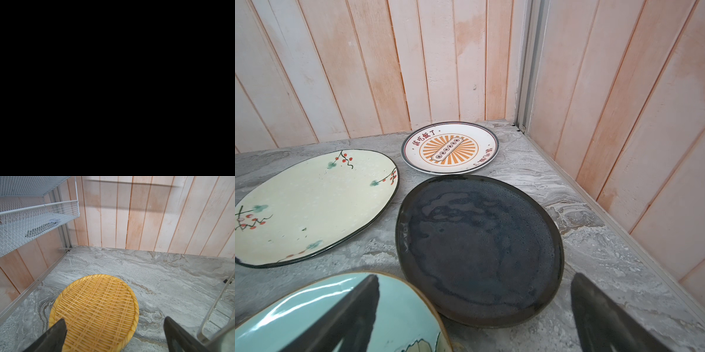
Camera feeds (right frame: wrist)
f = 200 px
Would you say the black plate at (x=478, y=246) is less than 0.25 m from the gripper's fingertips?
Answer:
yes
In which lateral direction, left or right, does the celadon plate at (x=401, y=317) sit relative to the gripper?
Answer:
Left for the celadon plate at (x=401, y=317).
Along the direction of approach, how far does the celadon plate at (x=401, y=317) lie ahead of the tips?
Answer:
Roughly 3.2 cm.
